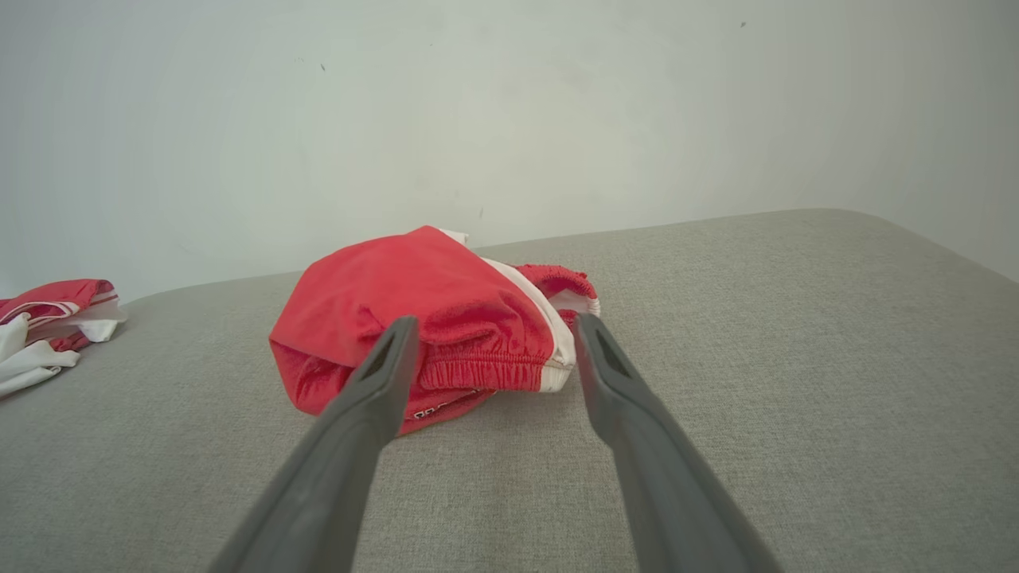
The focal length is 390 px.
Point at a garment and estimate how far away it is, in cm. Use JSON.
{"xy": [493, 329], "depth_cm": 18.6}
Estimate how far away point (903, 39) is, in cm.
47.2
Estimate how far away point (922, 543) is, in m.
0.146
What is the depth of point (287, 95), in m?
0.578
